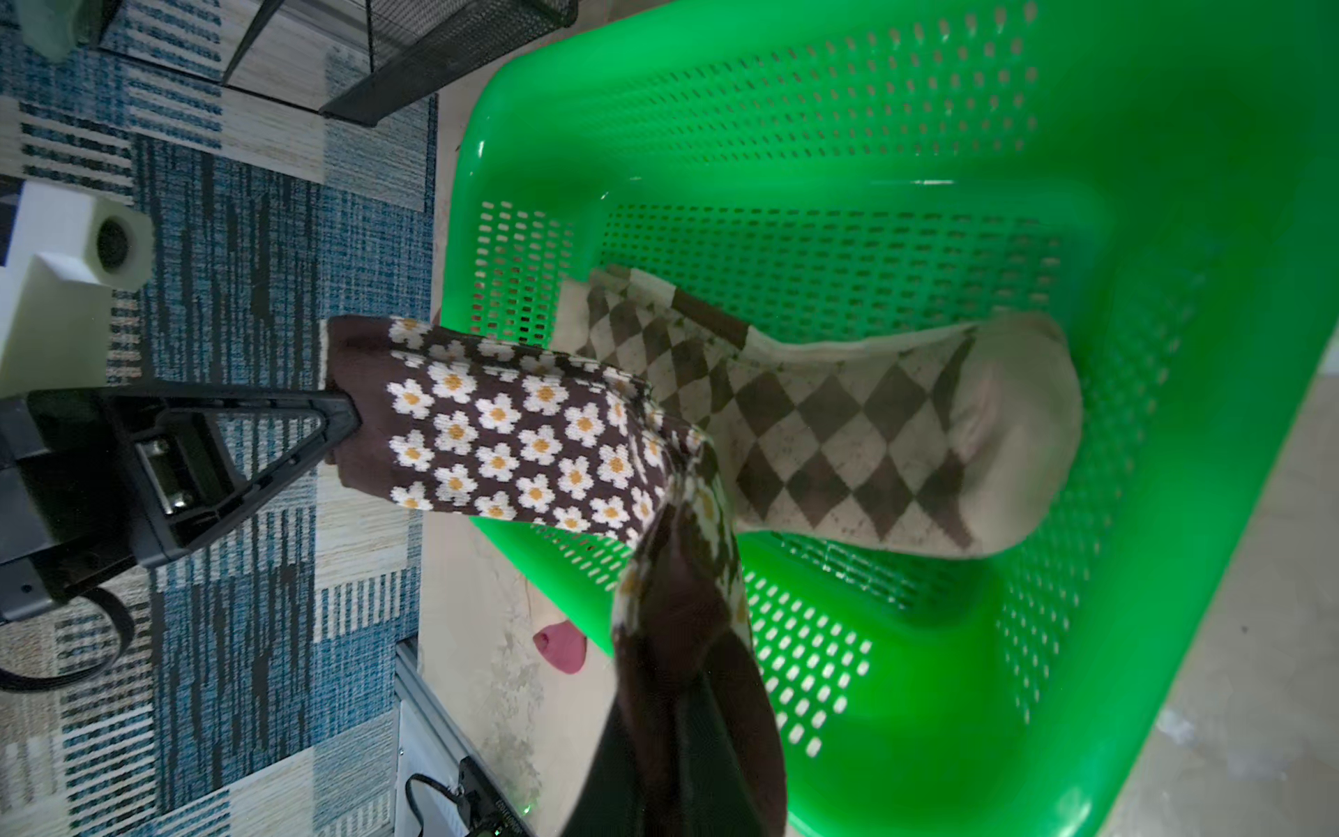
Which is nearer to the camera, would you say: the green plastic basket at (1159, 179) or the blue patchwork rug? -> green plastic basket
